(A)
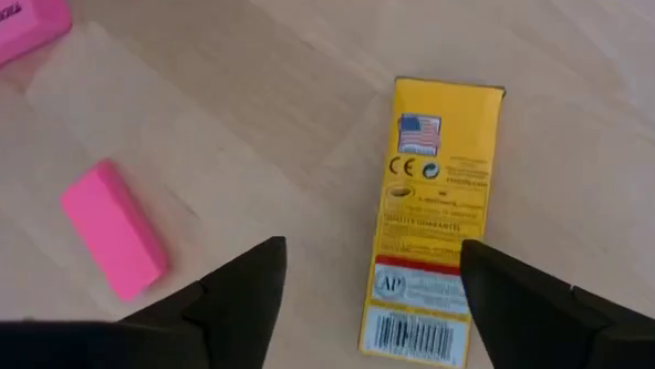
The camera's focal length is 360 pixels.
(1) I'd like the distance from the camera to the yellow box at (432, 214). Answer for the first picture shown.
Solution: 122 millimetres
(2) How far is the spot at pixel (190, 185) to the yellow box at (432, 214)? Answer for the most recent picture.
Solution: 98 millimetres
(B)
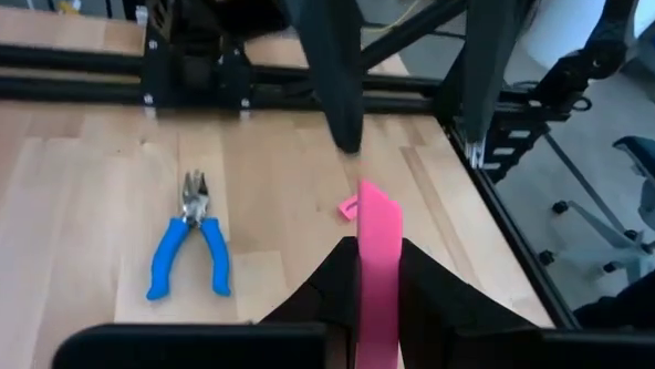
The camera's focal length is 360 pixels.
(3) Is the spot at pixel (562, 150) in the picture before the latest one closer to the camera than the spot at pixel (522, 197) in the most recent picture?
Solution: Yep
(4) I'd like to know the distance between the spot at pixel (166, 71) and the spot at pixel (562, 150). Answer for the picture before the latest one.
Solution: 162 millimetres
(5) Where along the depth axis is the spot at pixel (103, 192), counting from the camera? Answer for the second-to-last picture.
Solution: 149 millimetres
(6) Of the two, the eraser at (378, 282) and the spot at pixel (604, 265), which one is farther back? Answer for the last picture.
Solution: The spot at pixel (604, 265)
